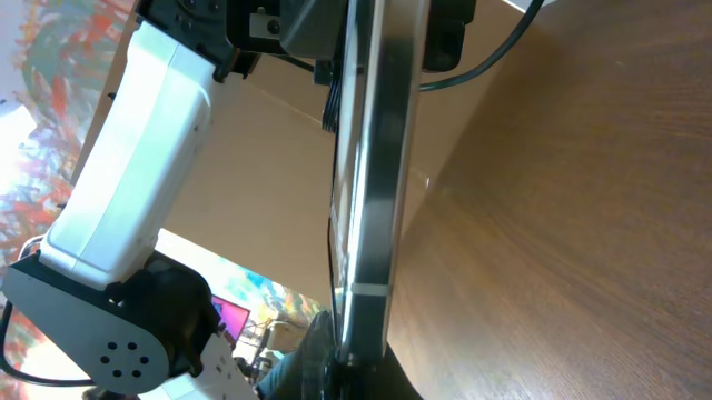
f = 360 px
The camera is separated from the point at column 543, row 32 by 68.0 centimetres.
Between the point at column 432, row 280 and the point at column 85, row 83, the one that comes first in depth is the point at column 432, row 280.
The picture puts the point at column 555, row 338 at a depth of 34.7 centimetres.
